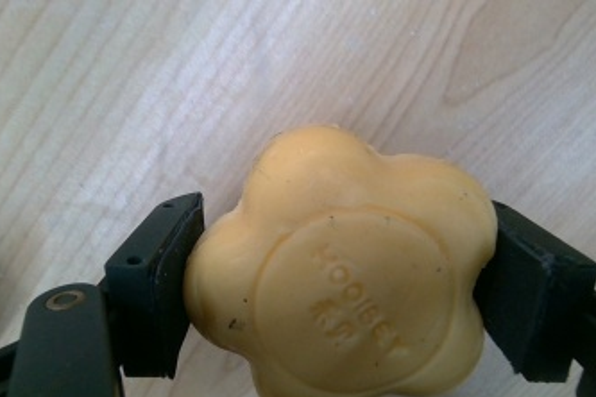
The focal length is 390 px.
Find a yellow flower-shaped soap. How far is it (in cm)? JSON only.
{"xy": [332, 274], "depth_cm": 6.6}
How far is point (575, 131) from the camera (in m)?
0.11
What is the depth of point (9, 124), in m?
0.12
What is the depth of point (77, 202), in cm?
12.1
